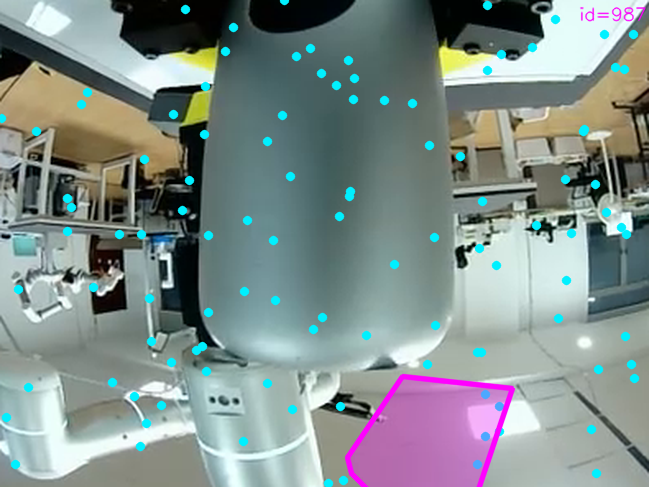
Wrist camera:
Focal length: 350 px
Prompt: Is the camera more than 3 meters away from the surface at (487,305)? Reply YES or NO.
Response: YES.

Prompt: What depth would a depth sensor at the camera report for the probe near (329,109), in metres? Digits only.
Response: 0.06

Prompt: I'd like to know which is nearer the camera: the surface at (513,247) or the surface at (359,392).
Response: surface at (359,392)

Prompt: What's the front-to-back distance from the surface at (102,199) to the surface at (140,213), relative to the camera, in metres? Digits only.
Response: 1.20

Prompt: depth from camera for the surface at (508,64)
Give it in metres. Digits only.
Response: 0.34

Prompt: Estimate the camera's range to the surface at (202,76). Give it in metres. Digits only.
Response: 0.35

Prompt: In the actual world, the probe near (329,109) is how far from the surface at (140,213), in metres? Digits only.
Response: 4.92

